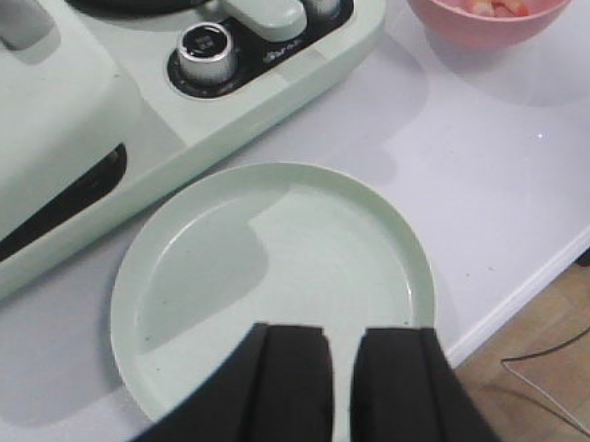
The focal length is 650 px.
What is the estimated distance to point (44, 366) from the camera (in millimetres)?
382

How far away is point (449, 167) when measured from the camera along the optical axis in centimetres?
44.1

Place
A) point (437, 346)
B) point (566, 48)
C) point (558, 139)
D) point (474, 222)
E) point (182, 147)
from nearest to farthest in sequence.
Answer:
1. point (437, 346)
2. point (182, 147)
3. point (474, 222)
4. point (558, 139)
5. point (566, 48)

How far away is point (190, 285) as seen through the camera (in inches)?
15.61

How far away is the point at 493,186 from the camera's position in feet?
1.42

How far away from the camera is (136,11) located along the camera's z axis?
0.42 m

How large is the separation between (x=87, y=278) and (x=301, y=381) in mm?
334

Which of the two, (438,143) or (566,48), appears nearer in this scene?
(438,143)

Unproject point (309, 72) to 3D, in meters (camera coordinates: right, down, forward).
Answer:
(0.009, -0.092, 0.407)

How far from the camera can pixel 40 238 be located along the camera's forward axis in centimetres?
35.6

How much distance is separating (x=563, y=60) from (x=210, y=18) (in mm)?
265

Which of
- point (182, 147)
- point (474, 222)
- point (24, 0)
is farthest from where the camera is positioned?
point (474, 222)

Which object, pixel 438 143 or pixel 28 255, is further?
pixel 438 143

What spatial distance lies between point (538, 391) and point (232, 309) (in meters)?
0.93

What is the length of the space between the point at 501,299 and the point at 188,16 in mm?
266

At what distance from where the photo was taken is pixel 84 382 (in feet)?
1.24

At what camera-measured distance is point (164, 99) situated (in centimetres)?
39.7

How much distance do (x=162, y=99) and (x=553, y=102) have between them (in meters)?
0.28

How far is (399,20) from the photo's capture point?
1.667 ft

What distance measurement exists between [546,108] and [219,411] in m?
0.44

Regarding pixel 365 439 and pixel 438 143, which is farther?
pixel 438 143

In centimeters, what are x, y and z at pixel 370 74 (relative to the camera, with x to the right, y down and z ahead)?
(5.6, -10.9, 48.3)

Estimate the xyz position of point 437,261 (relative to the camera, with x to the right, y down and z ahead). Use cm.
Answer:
(9.0, 2.5, 40.7)
